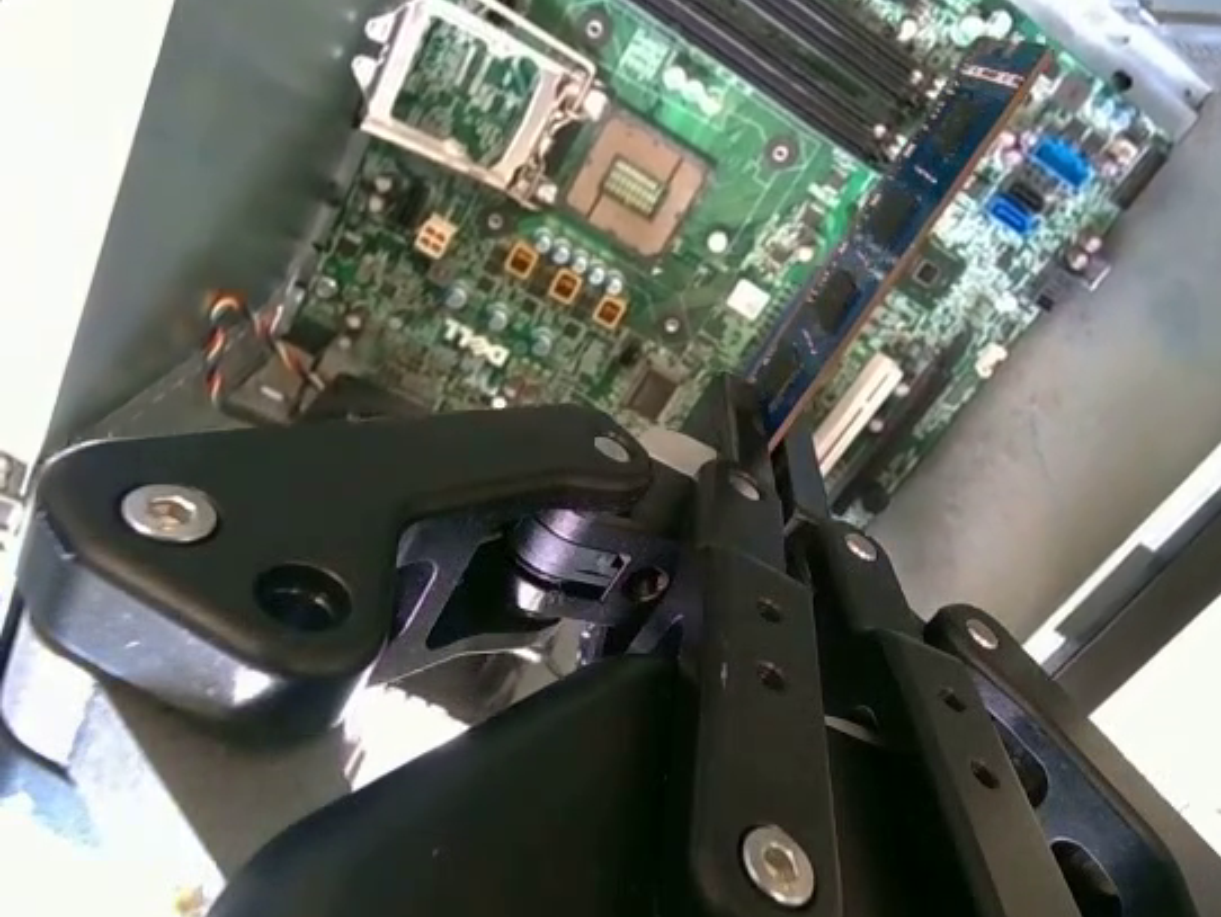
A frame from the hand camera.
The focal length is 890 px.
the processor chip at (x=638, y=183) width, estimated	4 cm
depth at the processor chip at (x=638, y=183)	32 cm
